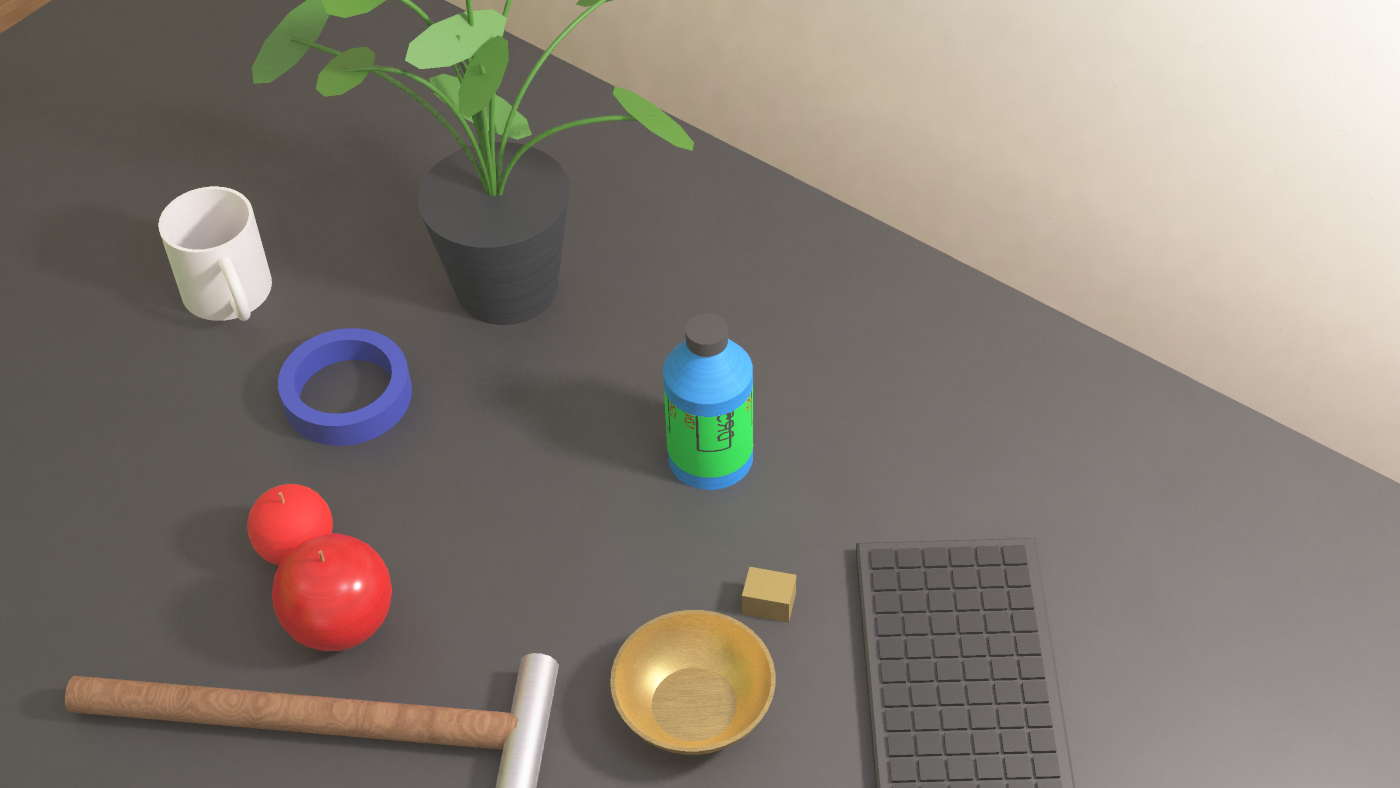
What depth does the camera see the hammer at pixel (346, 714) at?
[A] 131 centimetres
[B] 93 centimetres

A

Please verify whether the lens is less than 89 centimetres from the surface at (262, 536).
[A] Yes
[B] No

B

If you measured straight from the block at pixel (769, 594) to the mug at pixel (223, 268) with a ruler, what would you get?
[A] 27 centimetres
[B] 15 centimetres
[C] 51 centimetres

C

